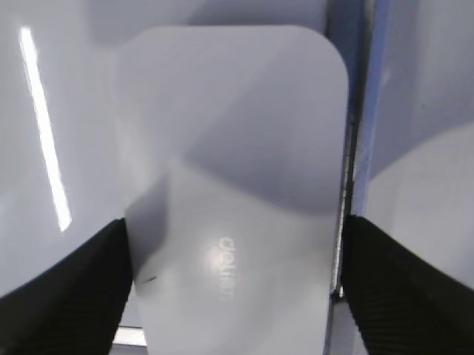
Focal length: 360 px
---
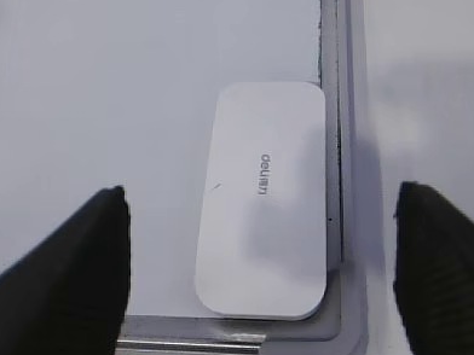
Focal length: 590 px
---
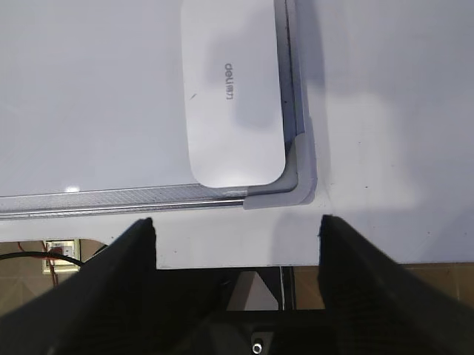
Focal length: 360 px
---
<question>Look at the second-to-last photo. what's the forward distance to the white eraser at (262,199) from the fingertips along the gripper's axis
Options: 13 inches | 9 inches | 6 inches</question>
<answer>6 inches</answer>
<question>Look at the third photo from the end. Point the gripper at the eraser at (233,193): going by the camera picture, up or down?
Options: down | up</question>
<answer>up</answer>
